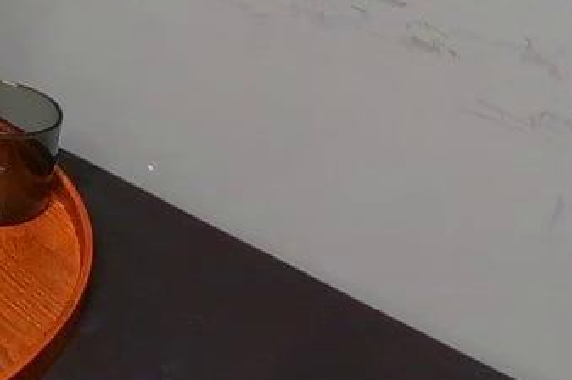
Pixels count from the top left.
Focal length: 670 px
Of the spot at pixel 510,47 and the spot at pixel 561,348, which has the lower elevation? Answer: the spot at pixel 561,348
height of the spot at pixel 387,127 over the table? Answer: about 11.1 cm
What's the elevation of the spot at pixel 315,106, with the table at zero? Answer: about 10.4 cm
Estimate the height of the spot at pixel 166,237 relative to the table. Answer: about 0.0 cm
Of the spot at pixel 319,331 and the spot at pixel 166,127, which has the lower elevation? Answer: the spot at pixel 319,331
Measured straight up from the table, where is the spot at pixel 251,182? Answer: about 3.7 cm
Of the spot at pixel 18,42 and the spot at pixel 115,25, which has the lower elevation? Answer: the spot at pixel 18,42
